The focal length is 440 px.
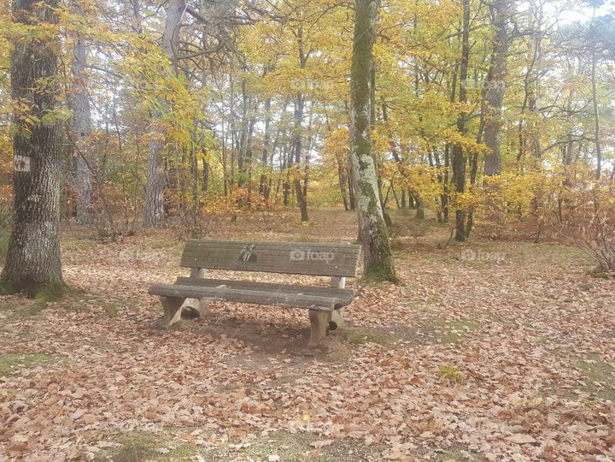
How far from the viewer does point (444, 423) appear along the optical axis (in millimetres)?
3518

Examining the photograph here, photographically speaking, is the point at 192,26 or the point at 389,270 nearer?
the point at 389,270

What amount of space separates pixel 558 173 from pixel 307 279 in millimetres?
9351

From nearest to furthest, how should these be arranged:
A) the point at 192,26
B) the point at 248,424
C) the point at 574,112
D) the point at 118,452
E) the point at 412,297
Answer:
the point at 118,452 → the point at 248,424 → the point at 412,297 → the point at 192,26 → the point at 574,112

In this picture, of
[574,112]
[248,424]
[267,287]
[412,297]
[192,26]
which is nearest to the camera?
[248,424]

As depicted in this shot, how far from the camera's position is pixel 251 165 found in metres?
22.3

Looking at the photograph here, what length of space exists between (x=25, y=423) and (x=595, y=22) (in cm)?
1879

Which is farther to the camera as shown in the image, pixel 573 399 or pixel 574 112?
pixel 574 112

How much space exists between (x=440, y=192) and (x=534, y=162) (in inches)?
287

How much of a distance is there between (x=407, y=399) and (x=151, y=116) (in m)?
10.9

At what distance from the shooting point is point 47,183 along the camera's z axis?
19.6 ft

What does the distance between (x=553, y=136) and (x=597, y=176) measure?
4.18 meters

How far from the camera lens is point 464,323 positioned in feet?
20.7

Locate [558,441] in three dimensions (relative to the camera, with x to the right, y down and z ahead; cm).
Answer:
(181, 152, 320)

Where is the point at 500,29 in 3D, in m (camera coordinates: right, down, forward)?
(5.66, -5.93, 12.98)

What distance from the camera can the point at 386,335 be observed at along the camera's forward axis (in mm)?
5687

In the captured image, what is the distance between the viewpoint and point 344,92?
13553mm

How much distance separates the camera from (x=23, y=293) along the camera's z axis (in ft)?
19.9

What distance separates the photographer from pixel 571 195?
1363 cm

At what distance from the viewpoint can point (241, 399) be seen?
3.90 metres

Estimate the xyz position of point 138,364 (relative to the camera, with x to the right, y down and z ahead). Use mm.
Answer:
(-1809, 1432, 4611)

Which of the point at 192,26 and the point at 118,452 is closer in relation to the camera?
the point at 118,452

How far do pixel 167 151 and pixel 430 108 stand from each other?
30.1 ft
